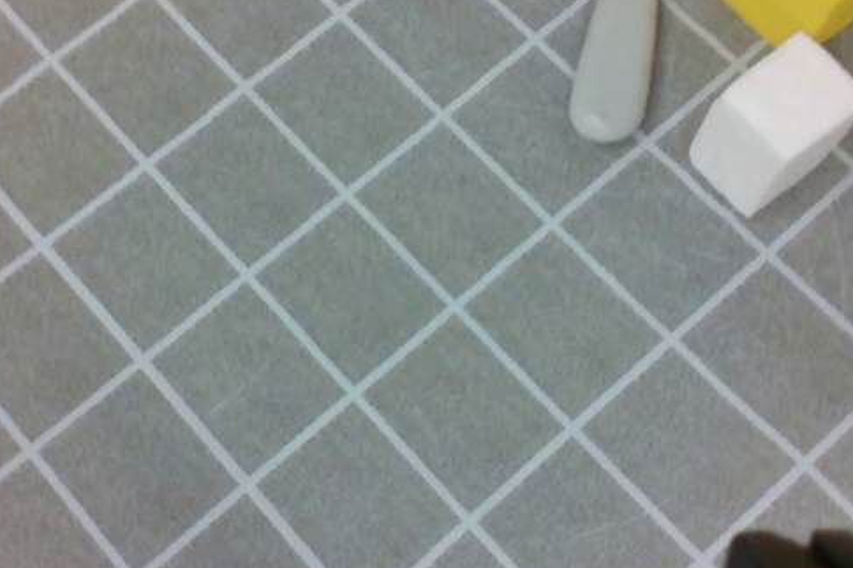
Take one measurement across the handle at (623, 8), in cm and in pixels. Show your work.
Actual size ≈ 1.7 cm
Edge pixels: (599, 3), (655, 15)
Size in pixels = √((655 − 599)² + (15 − 3)²) = 57 px
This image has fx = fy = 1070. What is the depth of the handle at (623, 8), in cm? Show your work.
Depth = focal length × actual size / size in pixels = 1070 × 1.7 / 57 = 31.9 cm
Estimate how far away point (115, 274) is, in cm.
31.5
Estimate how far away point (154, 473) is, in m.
0.297
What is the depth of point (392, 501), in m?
0.293
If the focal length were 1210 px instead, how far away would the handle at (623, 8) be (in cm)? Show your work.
Depth = focal length × actual size / size in pixels = 1210 × 1.7 / 57 = 36.1 cm
